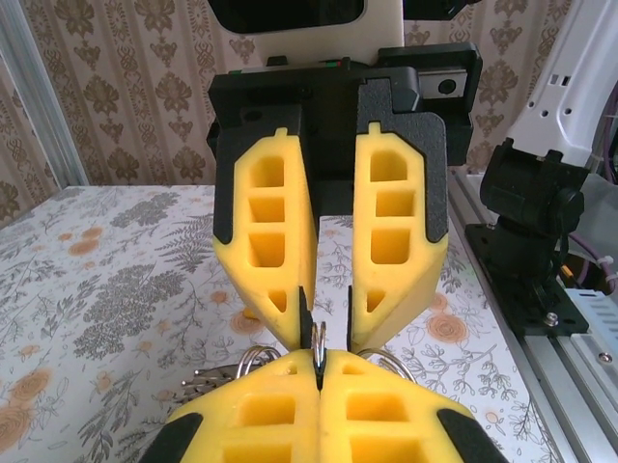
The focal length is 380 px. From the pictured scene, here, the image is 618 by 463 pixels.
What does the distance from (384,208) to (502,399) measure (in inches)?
11.00

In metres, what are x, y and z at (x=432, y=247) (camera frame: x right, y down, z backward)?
(0.032, 0.004, -0.099)

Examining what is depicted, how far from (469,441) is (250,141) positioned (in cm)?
9.4

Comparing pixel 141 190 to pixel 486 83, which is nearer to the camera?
pixel 486 83

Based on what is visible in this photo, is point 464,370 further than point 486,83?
No

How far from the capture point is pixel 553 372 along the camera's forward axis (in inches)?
12.89

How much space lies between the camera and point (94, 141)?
0.747 meters

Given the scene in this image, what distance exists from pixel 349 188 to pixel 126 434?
27.8cm

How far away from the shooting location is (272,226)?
107 millimetres

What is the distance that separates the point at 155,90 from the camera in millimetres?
681

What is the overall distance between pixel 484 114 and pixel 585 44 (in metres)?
0.350

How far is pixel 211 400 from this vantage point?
68 millimetres

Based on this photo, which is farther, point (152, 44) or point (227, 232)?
point (152, 44)

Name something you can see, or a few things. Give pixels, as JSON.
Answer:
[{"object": "keyring", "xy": [318, 340]}]

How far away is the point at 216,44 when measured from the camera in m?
0.629

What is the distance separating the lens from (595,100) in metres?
0.321

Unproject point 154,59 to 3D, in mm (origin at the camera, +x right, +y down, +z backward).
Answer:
(-275, -302, -652)

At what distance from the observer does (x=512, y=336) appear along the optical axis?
363mm
